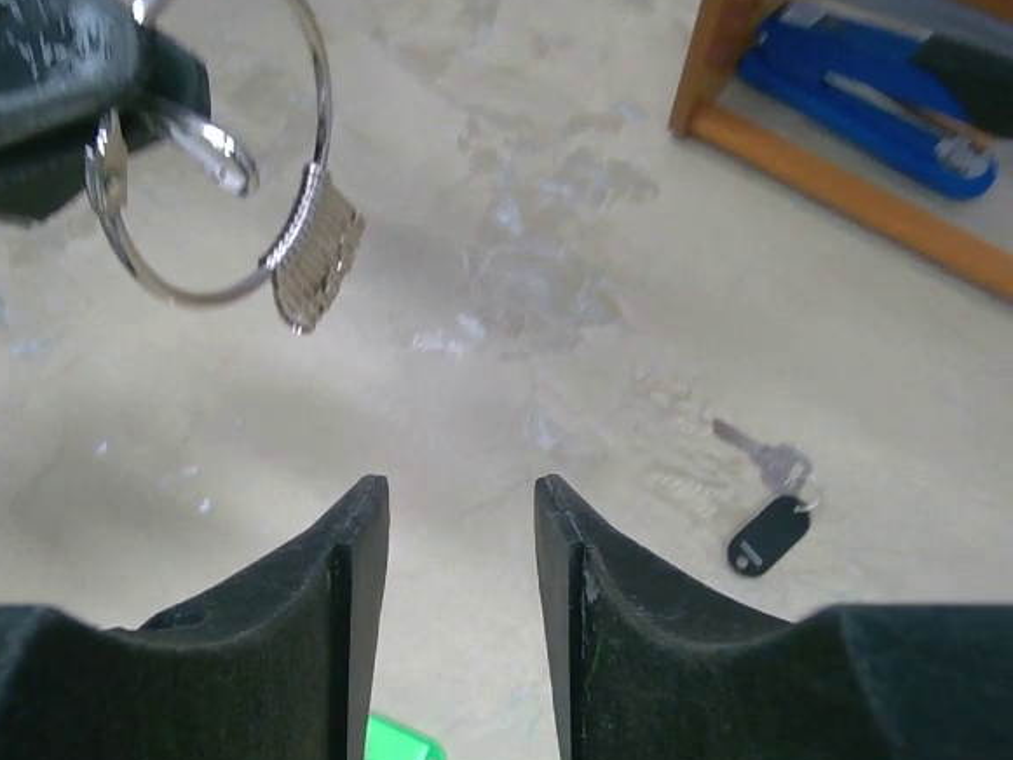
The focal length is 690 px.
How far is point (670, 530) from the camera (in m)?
0.341
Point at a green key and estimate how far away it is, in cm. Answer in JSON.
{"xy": [403, 755], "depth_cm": 31.7}
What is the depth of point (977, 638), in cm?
3.3
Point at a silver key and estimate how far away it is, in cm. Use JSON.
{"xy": [787, 468], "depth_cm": 34.6}
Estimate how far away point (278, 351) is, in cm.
38.9
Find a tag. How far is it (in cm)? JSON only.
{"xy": [778, 529], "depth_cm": 33.3}
